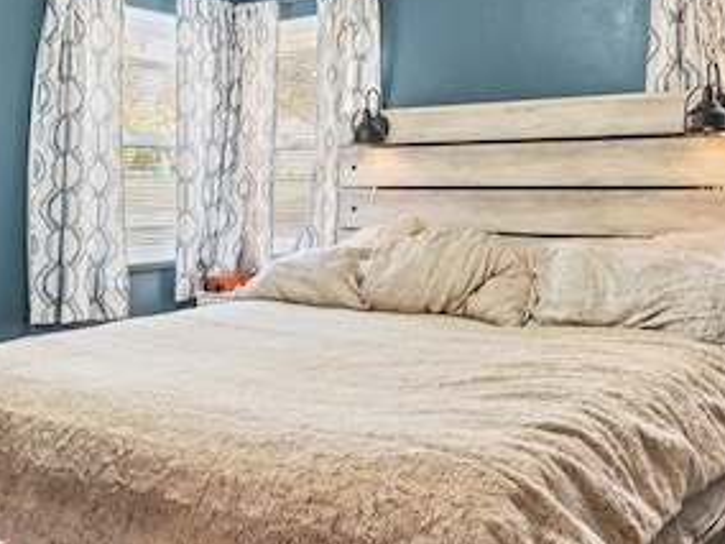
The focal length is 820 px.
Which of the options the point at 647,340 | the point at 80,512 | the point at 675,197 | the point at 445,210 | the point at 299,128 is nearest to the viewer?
the point at 80,512

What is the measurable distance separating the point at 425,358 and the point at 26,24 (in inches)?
113

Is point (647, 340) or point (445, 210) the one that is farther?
point (445, 210)

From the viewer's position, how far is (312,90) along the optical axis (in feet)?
15.7

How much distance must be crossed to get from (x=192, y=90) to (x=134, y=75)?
12.9 inches

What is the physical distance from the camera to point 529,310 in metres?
3.00

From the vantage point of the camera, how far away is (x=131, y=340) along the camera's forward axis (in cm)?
260

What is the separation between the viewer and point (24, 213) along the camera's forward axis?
4.14 m

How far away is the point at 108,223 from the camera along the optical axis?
14.2ft

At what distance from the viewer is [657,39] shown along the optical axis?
3361 millimetres

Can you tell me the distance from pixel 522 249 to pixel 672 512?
168 cm

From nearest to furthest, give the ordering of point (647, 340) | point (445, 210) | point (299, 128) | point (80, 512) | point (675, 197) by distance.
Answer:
point (80, 512) → point (647, 340) → point (675, 197) → point (445, 210) → point (299, 128)

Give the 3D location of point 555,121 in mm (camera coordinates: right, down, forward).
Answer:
(857, -669, 3541)

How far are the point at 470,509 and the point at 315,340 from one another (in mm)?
1333

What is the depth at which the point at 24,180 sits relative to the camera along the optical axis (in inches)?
163

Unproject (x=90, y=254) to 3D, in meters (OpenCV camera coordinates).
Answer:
(-1.34, -0.10, 4.25)

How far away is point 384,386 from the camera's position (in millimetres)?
2036

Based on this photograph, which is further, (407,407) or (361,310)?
(361,310)

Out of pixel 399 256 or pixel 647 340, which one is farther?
pixel 399 256

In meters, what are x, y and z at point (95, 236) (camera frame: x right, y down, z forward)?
(-1.32, -0.19, 4.27)

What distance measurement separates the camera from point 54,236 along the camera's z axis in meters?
4.16

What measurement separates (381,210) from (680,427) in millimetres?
2370

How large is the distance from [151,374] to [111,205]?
238 cm
